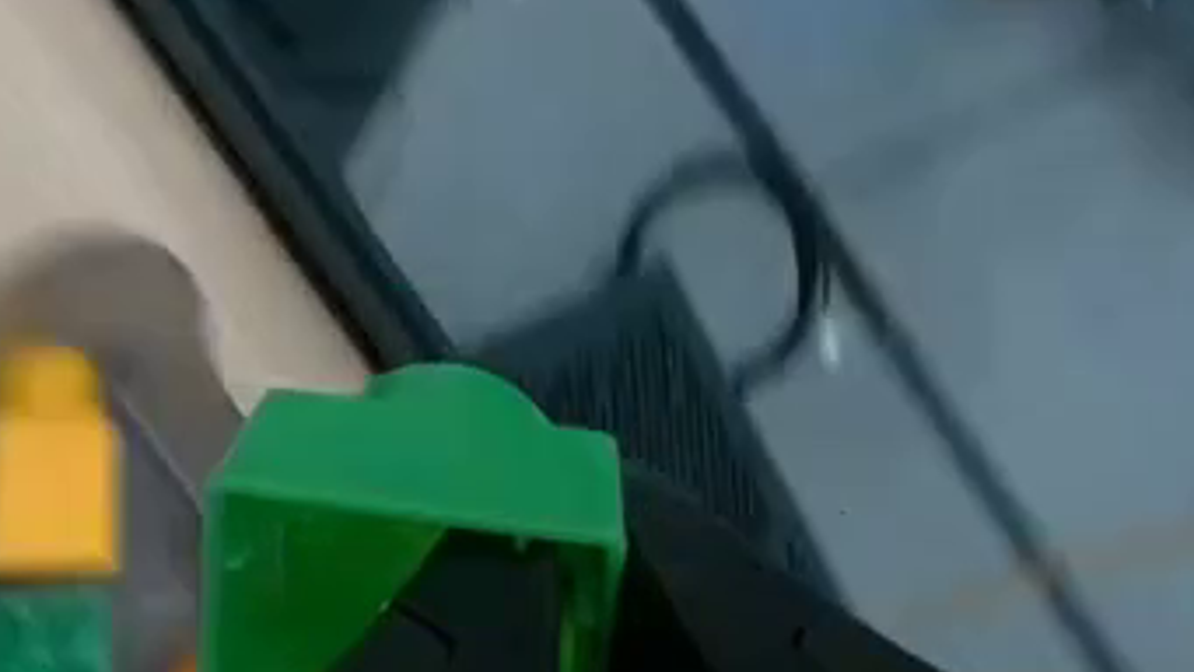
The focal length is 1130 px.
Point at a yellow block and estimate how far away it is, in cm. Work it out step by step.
Position in the image: (47, 449)
Endpoints: (43, 348), (43, 579)
Apparent size = 579 - 348 = 231 px
Real size ≈ 5.9 cm
Distance from the camera = focal length × real size / apparent size = 1130 × 5.9 / 231 = 28.9 cm
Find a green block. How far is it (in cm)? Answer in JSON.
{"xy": [40, 624], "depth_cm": 27.6}
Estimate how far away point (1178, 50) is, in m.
2.420
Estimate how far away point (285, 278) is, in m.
0.357
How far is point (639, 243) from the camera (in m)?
1.535
